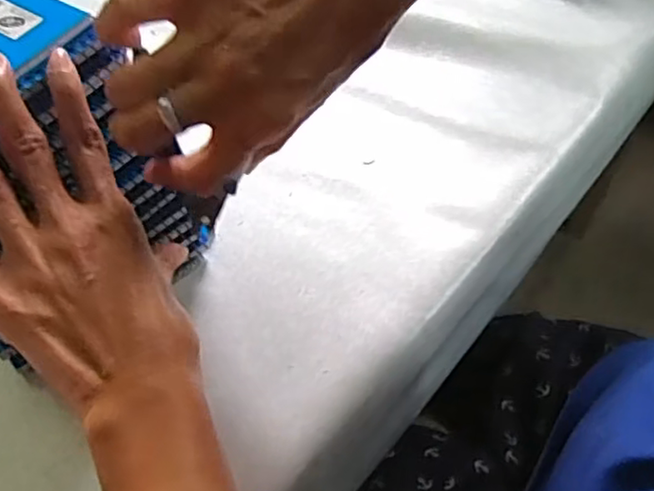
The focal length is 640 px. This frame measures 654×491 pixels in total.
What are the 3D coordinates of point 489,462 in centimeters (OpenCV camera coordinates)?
(12.2, 16.2, 47.5)

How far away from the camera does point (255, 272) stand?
406mm

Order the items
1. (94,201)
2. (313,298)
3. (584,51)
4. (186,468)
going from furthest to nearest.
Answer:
(584,51), (313,298), (94,201), (186,468)

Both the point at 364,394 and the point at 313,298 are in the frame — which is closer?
the point at 364,394

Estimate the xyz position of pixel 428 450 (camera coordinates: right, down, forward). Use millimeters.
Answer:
(80, 162, 500)

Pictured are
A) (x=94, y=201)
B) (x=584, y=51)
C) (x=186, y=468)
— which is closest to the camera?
(x=186, y=468)

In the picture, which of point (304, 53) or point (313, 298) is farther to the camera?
point (313, 298)

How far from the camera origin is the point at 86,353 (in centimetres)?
26.8

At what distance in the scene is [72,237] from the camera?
0.278 metres

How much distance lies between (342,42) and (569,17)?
1.183 ft

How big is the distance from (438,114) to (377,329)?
196 millimetres

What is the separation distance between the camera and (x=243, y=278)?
402mm

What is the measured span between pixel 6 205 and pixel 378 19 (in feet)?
0.582

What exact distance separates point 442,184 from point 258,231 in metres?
0.130

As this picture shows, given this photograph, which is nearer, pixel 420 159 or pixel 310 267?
pixel 310 267

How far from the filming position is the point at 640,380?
1.410ft

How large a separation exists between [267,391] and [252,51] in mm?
185

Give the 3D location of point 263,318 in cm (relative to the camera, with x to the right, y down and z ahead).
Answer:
(-3.8, 4.4, 38.3)

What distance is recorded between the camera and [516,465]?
467 millimetres

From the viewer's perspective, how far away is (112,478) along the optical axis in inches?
9.62

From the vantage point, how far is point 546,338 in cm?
55.3

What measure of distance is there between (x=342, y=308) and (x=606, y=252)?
134.7 cm

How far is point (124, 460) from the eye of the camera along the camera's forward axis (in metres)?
0.244
